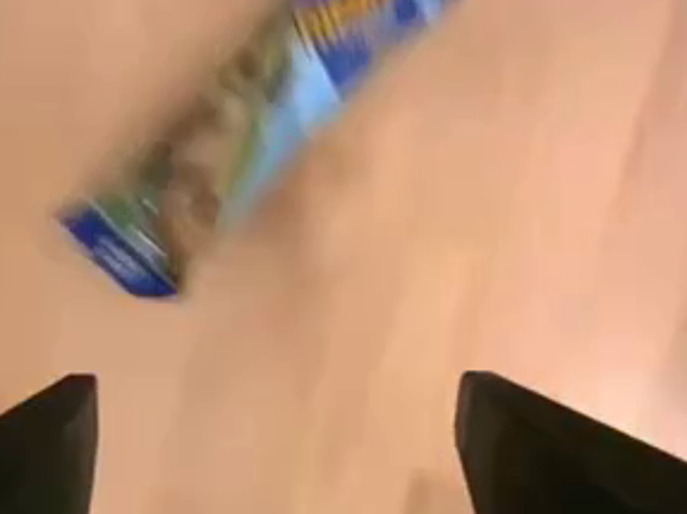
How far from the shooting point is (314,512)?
27.7 centimetres

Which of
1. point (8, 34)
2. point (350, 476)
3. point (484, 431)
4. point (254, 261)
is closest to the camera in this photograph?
point (484, 431)

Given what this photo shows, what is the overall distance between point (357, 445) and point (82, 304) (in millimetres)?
112

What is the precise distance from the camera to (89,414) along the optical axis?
0.323 ft

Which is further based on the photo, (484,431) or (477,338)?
(477,338)

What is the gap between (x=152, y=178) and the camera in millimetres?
219

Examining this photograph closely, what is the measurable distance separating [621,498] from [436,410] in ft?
0.711

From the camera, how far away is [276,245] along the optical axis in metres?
0.245

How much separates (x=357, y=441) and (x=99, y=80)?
0.151 m

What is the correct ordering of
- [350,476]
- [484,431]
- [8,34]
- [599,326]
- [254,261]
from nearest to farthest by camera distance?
[484,431], [8,34], [254,261], [350,476], [599,326]

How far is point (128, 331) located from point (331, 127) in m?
0.088

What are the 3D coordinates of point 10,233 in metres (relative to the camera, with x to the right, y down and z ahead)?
(-0.095, -0.007, 0.207)

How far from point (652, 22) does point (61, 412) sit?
25.9 cm

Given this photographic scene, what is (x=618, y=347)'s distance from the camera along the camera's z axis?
317 mm

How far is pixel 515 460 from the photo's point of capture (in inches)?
3.61

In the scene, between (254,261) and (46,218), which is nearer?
(46,218)

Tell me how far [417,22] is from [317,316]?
95 mm

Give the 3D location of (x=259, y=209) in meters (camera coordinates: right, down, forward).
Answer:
(-0.027, -0.015, 0.239)

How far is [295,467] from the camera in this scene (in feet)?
0.881

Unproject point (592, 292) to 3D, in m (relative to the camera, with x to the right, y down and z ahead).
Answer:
(0.088, 0.013, 0.304)

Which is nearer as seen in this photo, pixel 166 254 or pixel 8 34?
pixel 8 34

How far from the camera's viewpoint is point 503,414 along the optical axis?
93mm

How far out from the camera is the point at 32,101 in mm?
202
